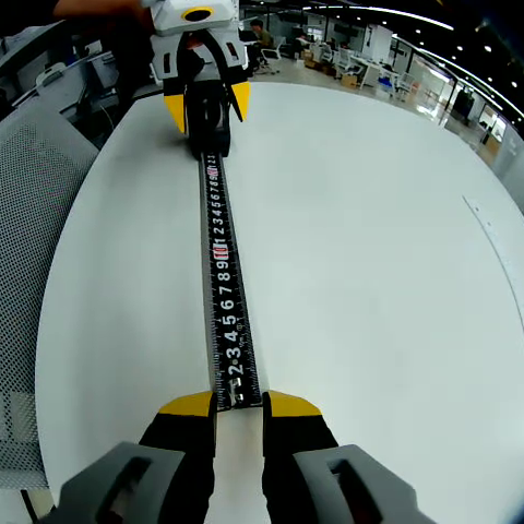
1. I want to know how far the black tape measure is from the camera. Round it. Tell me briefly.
Estimated at 12 centimetres.
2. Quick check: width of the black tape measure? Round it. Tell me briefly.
Probably around 2 centimetres.
